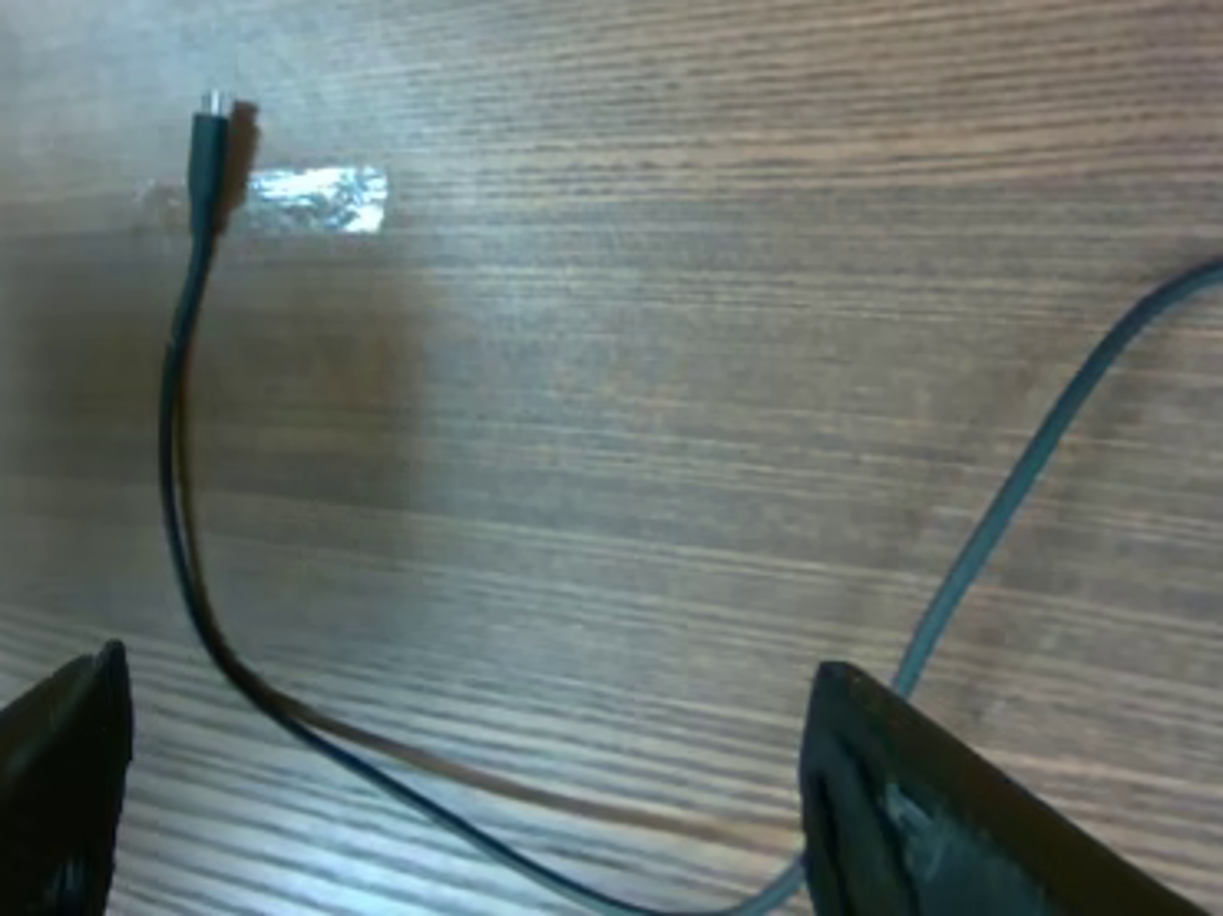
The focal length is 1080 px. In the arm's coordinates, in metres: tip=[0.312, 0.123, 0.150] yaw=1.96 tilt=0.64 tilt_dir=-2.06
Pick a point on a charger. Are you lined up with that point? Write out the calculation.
Charger: pixel (170, 441)
Where the gripper would land if it went straight down: (774, 507)
Gap right in the image: about -0.174 m
Gap up in the image: about 0.008 m
Image right, in the arm's axes = (cos(yaw), sin(yaw)) = (cos(1.96), sin(1.96)) = (-0.379, 0.925)
Image up, in the arm's axes = (-sin(yaw), cos(yaw)) = (-0.925, -0.379)
Move = gap right * image right + gap up * image up = -0.174 * (-0.379, 0.925) + 0.008 * (-0.925, -0.379) = (0.059, -0.164) m
Target = tip + move = (0.312, 0.123) + (0.059, -0.164) = (0.371, -0.041) m
Distance to move = sqrt(0.059^2 + (-0.164)^2) = 0.174 m
Lined up (within 0.02 m)? 0.174 >= 0.02, so no
